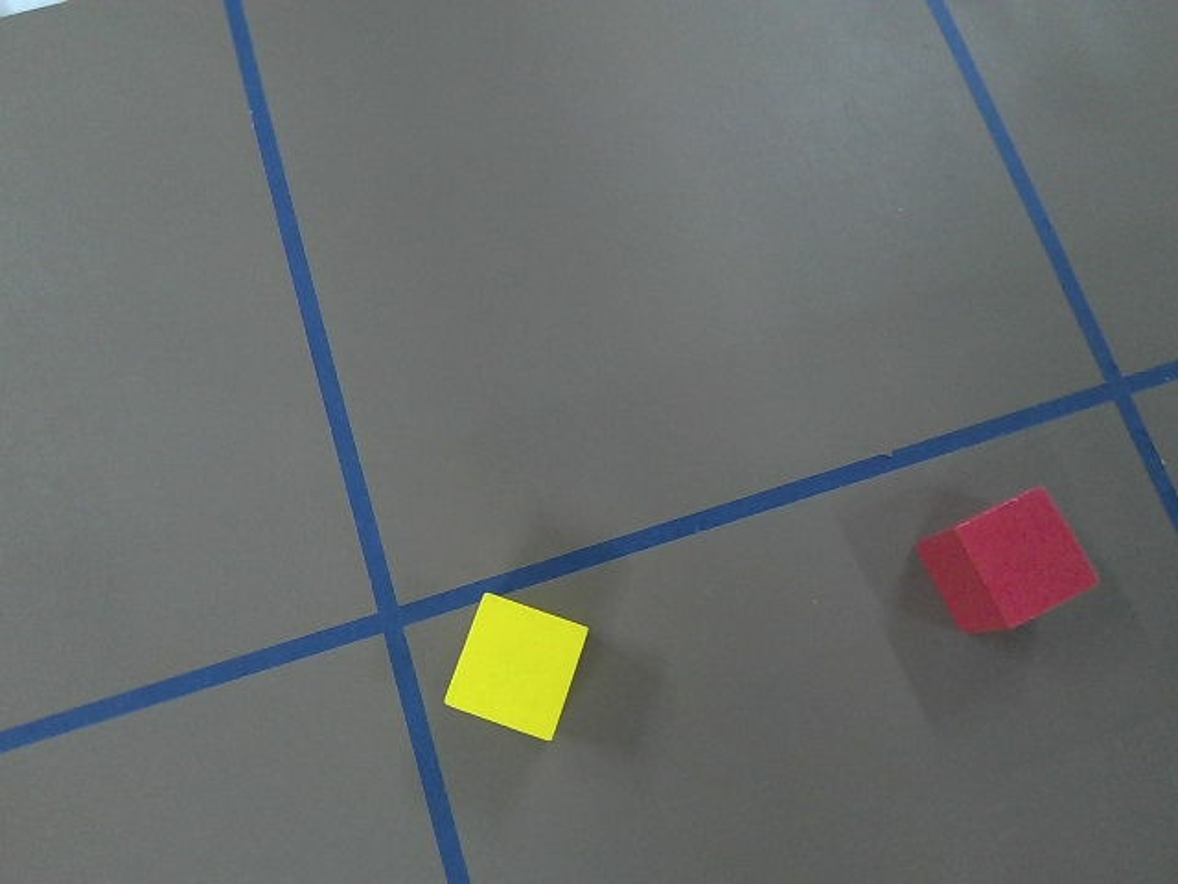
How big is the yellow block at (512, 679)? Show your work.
Physical size ~ 5.1 cm
Opposite edges: (497, 723), (536, 610)
Size in pixels = sqrt((536 - 497)**2 + (723 - 610)**2) = 120 px
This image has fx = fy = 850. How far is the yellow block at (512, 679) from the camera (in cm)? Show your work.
Distance = focal length * physical size / size in pixels = 850 * 5.1 / 120 = 36.1 cm
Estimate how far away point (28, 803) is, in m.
0.406
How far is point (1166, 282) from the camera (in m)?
0.479
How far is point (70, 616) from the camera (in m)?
0.425
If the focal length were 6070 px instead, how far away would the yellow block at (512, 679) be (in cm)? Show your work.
Distance = focal length * physical size / size in pixels = 6070 * 5.1 / 120 = 258.0 cm
